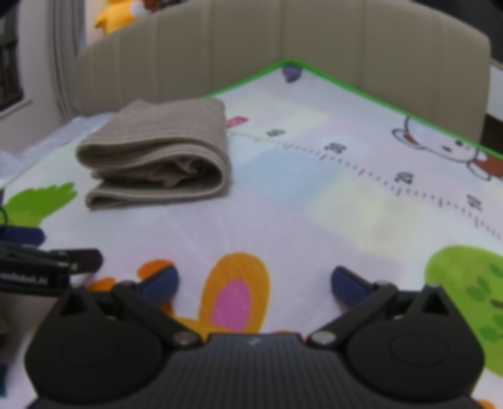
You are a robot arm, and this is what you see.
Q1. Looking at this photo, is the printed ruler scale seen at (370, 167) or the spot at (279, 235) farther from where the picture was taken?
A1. the printed ruler scale seen at (370, 167)

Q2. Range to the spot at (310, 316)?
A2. 4.8 in

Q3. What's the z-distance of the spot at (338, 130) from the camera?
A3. 13.5 in

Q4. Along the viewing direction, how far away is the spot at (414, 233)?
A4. 6.2 in

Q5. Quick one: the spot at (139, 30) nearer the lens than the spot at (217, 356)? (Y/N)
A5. N

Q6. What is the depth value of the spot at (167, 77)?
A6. 22.1 in

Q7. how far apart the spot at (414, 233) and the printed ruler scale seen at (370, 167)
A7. 4.7 in

